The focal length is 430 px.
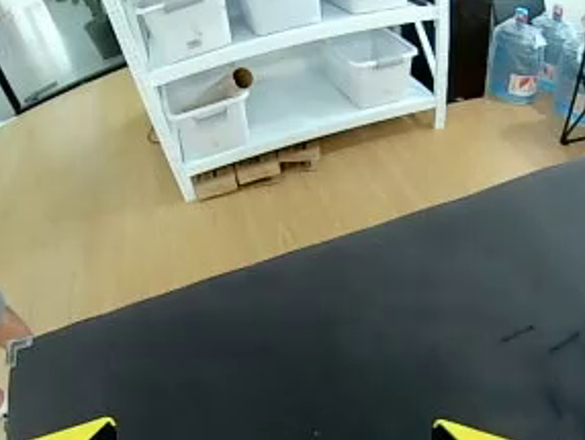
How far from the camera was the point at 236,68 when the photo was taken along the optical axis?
1489 mm

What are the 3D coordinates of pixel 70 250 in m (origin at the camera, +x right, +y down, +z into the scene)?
(-0.886, 0.106, 1.560)

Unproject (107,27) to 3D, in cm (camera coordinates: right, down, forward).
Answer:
(-121.6, -133.4, 251.6)

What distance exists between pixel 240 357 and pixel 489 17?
1850mm

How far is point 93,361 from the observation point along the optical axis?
1.327 ft

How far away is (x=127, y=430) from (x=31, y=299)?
1358 millimetres

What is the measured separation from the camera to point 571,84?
1.68 metres

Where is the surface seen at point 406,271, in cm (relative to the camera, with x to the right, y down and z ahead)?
(11.9, 5.2, 43.8)

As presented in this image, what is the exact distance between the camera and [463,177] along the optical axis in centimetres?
156.7

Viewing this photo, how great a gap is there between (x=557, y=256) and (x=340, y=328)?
0.27 meters

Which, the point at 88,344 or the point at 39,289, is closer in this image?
the point at 88,344

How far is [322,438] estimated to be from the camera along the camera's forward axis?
329 millimetres

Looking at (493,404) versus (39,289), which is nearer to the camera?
(493,404)

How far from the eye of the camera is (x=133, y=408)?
1.196 ft

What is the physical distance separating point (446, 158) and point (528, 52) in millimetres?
681

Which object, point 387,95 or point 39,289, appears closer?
point 39,289

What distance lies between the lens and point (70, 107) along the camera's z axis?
246.8cm

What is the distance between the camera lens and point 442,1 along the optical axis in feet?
4.54

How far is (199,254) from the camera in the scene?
4.791 ft

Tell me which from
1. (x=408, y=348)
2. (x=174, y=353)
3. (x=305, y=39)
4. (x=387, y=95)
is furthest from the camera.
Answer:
(x=387, y=95)

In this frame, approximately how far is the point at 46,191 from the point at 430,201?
1.74 metres

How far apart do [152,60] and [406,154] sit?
3.362 ft

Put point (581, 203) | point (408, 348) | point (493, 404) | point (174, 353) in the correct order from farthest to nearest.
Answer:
point (581, 203)
point (174, 353)
point (408, 348)
point (493, 404)
